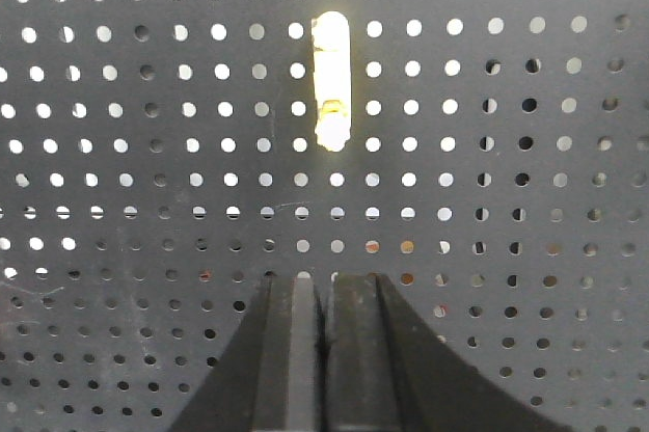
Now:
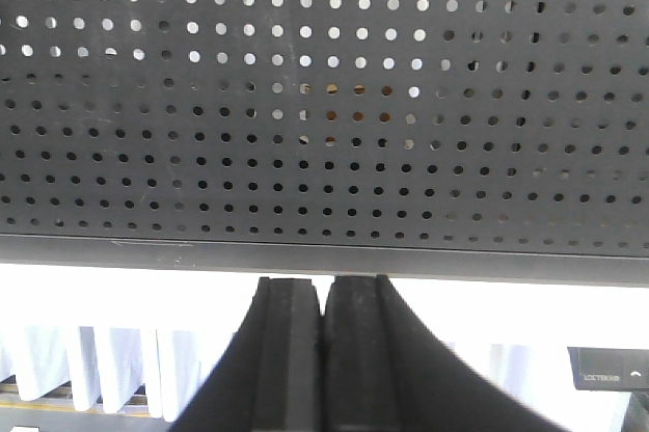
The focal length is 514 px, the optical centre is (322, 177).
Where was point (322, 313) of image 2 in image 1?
on the gripper
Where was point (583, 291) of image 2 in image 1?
out of view
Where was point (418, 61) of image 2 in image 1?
hidden
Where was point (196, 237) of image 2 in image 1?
out of view
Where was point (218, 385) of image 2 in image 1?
on the gripper
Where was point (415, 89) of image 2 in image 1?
hidden
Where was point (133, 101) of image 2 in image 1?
[145, 417]
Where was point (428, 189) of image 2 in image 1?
out of view
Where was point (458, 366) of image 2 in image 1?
on the gripper
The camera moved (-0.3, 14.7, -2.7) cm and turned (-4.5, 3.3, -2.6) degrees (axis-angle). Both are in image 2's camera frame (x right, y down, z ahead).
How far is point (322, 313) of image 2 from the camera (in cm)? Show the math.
In image 1: it moves with the camera, so can't triangulate
Depth by eye: about 10.3 cm
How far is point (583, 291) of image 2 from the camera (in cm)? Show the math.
In image 1: out of view, so can't triangulate
Depth by eye: about 33.9 cm
